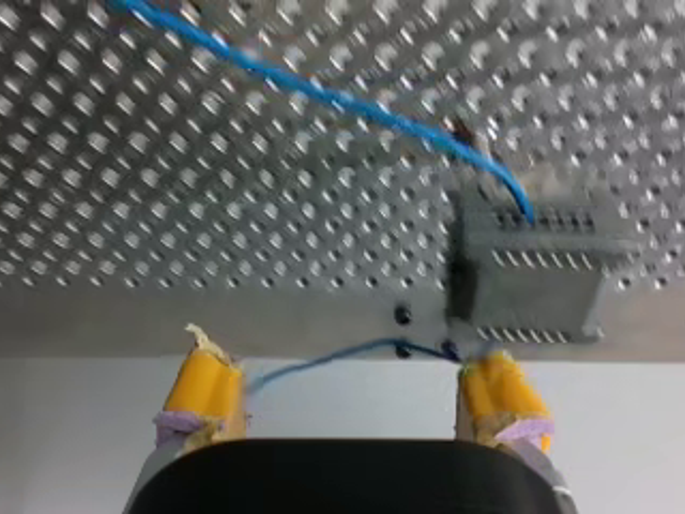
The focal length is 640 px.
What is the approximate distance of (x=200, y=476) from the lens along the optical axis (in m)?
0.08

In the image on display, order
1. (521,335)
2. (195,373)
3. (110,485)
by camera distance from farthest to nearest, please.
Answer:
1. (110,485)
2. (521,335)
3. (195,373)

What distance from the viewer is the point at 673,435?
0.84 meters

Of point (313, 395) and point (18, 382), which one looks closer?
point (313, 395)

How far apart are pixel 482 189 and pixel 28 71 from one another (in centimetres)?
21.8

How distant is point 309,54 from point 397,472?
0.773 ft

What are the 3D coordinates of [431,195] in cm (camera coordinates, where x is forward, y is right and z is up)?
(32.9, 4.5, 3.1)

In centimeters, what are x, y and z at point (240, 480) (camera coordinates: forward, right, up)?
(7.8, -1.2, -2.7)

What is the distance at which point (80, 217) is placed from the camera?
348 millimetres

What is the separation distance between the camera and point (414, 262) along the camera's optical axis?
14.10 inches

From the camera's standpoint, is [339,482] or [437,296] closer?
[339,482]

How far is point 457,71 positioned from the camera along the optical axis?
0.28 meters

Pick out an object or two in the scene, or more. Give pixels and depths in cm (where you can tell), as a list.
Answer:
- cable [315, 95]
- grey block [529, 266]: 17.8 cm

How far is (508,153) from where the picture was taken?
31.1 centimetres

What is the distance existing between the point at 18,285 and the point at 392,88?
0.826ft

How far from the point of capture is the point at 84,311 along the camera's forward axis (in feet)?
1.30

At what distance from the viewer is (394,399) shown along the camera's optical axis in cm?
73.1

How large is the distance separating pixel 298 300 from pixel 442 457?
11.95 inches
